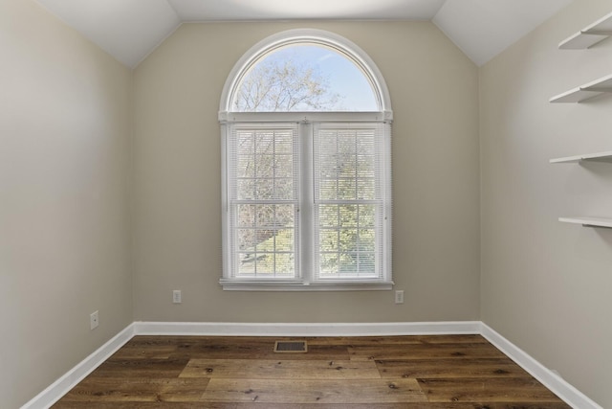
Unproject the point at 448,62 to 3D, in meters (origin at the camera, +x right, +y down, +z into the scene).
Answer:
(1.26, -1.26, 2.88)

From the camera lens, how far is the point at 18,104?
1778 millimetres

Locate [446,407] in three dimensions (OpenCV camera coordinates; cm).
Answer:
(83, 121, 193)

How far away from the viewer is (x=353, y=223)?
9.60 ft

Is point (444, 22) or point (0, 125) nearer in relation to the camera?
point (0, 125)

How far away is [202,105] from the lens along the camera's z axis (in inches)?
114

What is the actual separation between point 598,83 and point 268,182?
7.34 feet

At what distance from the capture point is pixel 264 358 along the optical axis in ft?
8.21

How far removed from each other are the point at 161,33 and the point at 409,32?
217cm

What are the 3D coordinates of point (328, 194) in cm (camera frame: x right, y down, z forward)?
(20, -9, 292)

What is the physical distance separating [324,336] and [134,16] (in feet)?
9.84

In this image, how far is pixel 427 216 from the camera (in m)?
2.90

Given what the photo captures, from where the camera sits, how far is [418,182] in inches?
114

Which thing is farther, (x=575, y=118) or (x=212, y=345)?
(x=212, y=345)

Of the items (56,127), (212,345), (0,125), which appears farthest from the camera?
(212,345)

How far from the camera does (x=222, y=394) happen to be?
2.07 m

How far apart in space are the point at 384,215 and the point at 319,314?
1.07 metres

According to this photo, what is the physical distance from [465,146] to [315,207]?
1443 mm

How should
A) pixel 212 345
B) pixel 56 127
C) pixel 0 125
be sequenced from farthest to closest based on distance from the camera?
1. pixel 212 345
2. pixel 56 127
3. pixel 0 125

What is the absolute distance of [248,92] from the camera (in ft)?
9.69

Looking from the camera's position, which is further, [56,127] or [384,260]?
[384,260]

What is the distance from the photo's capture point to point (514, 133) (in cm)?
243

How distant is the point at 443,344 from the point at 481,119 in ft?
6.45
